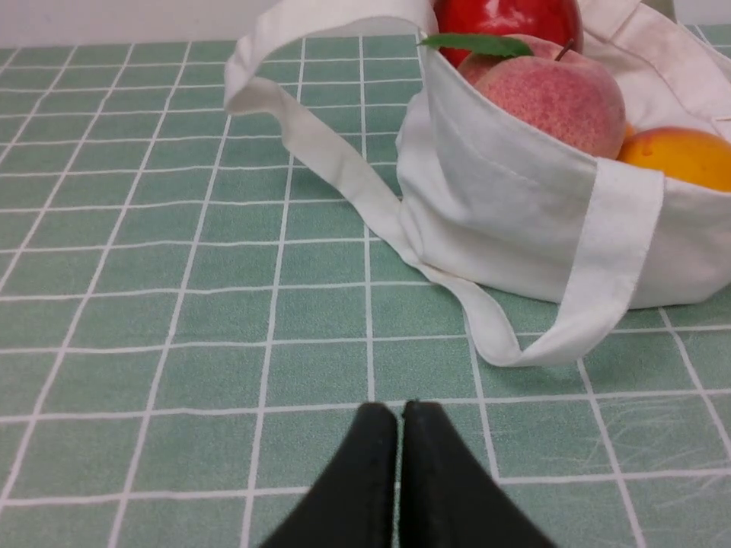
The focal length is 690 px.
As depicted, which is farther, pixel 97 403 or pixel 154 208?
pixel 154 208

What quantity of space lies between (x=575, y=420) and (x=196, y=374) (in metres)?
0.164

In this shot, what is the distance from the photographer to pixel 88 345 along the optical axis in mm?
322

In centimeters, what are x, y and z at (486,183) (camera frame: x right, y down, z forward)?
(4.9, -3.7, 27.9)

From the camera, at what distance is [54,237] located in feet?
1.259

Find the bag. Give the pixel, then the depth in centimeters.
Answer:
(504, 206), 28.1 centimeters

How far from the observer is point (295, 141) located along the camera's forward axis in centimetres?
38.3

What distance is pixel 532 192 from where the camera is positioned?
0.268m

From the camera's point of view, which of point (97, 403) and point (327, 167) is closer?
point (97, 403)

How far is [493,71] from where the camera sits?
0.889ft

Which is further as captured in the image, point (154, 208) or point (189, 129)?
point (189, 129)

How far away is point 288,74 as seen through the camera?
0.535 metres

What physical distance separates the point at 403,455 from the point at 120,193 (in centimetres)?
35.5

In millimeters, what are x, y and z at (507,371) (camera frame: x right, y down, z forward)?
(63, 43, 305)

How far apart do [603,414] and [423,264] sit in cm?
11.6

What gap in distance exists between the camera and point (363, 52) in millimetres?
565

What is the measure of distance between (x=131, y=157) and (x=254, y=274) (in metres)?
0.149

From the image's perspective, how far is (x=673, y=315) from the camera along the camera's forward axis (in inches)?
12.94
